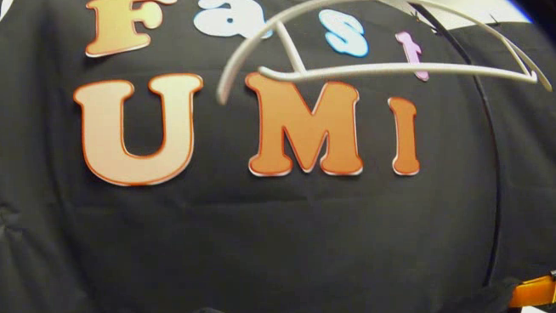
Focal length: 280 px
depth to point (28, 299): 36 cm
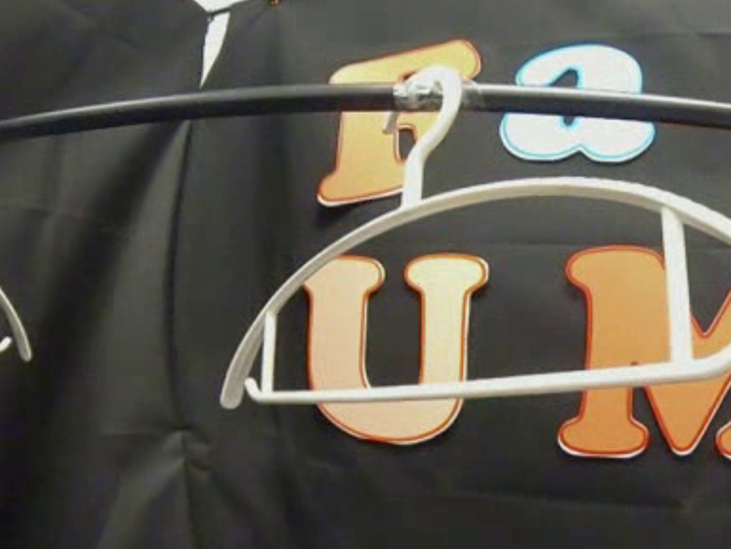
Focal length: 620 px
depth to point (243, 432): 103 cm
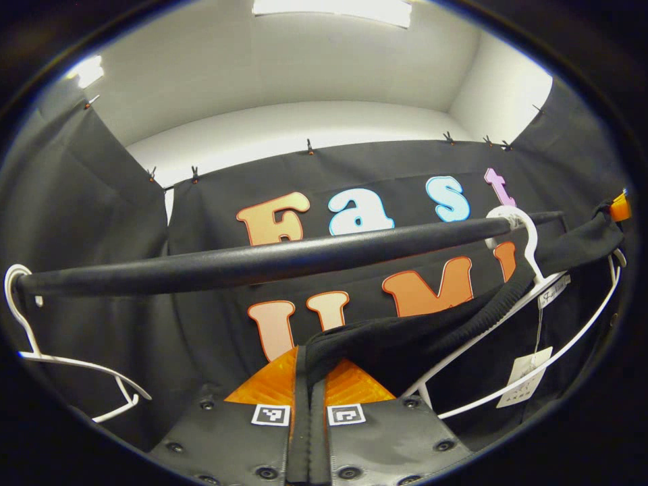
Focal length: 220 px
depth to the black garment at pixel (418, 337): 12 cm
